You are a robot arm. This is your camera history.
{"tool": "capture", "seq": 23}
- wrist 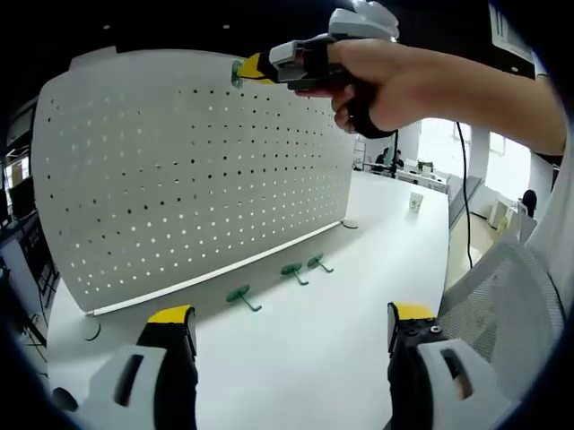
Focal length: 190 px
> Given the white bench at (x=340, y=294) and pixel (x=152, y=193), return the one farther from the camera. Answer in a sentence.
Between the white bench at (x=340, y=294) and pixel (x=152, y=193), the object deeper in the scene is the white bench at (x=340, y=294).
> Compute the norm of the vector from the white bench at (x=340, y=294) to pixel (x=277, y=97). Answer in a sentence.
The Euclidean distance from the white bench at (x=340, y=294) to pixel (x=277, y=97) measures 362 millimetres.
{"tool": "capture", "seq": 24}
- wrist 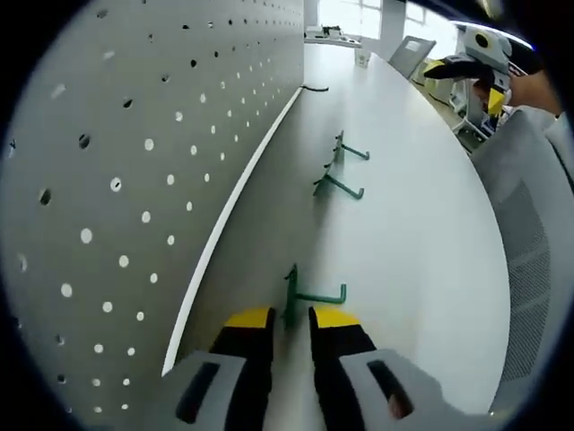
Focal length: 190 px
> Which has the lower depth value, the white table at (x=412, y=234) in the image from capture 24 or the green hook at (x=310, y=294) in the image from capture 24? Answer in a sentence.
Comparing the white table at (x=412, y=234) in the image from capture 24 with the green hook at (x=310, y=294) in the image from capture 24, the nearer to the camera is the green hook.
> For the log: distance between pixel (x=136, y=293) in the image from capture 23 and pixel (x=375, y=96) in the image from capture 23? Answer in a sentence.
In the real scene, pixel (x=136, y=293) in the image from capture 23 and pixel (x=375, y=96) in the image from capture 23 are separated by 406 millimetres, point to point.
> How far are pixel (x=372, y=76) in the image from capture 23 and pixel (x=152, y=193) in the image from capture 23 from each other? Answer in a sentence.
The actual distance between pixel (x=372, y=76) in the image from capture 23 and pixel (x=152, y=193) in the image from capture 23 is close to 282 millimetres.
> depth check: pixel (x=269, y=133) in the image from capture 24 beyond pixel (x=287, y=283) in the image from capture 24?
Yep.
